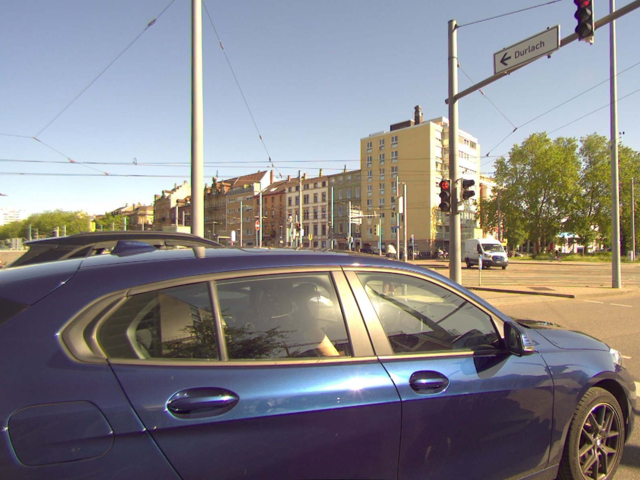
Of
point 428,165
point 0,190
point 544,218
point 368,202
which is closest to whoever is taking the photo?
point 0,190

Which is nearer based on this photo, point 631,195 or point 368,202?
point 631,195

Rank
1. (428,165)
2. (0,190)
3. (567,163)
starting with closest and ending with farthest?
(0,190), (567,163), (428,165)

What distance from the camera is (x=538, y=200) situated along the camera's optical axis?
6986 cm

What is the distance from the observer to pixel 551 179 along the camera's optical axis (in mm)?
55687

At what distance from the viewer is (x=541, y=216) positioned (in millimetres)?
59820

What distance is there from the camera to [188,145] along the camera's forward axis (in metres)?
8.70

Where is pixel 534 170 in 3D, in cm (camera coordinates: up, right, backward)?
(1029, 3289, -5831)

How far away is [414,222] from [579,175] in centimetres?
2671

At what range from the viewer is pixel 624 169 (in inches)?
2271

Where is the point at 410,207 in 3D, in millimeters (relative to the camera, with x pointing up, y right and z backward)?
(5551, 16236, -69359)

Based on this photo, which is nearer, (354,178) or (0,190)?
(0,190)

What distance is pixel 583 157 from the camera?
64947 mm

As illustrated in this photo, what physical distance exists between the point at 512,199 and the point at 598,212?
13080 millimetres

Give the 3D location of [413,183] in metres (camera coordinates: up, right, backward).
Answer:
(9.62, 16.62, -68.98)

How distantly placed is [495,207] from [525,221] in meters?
9.46

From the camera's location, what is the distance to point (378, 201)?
74.8 metres

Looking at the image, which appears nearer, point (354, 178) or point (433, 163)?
point (433, 163)

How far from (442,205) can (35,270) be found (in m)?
9.64

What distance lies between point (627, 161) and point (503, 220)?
86.7 feet

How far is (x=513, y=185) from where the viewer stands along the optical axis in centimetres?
6375

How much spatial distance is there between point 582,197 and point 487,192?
14.7 m

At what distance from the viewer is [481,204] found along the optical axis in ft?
216
